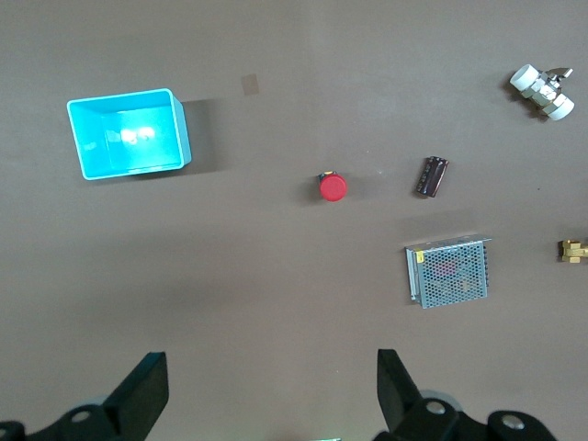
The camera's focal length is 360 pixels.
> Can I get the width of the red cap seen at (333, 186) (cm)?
3.8 centimetres
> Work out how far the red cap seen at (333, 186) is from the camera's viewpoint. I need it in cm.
50.4 centimetres
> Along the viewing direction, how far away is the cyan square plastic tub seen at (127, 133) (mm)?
553 millimetres
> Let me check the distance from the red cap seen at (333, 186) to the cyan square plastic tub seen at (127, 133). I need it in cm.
33.3 centimetres
